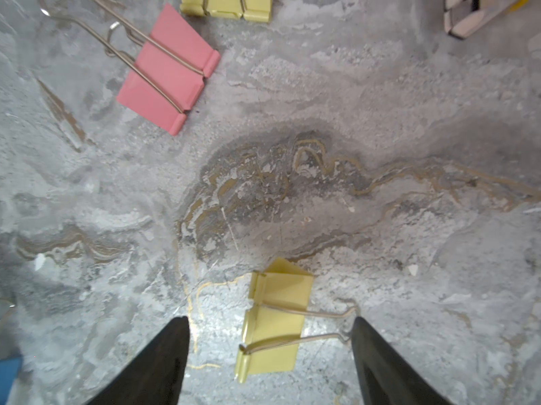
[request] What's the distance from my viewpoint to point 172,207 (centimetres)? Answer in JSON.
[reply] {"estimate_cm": 14.0}
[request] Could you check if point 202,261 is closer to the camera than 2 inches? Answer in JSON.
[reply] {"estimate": false}
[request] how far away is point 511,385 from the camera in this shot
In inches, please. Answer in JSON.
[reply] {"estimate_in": 5.0}
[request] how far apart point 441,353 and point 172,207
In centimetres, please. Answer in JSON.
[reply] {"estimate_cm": 17.6}
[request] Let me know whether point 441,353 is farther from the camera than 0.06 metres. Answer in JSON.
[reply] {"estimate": true}
